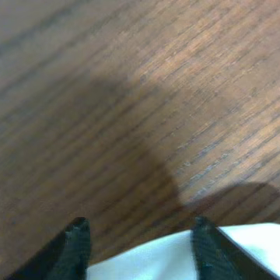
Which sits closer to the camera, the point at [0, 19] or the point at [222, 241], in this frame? The point at [222, 241].
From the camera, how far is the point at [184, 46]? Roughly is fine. 11 cm.
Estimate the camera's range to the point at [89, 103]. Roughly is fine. 11 cm.
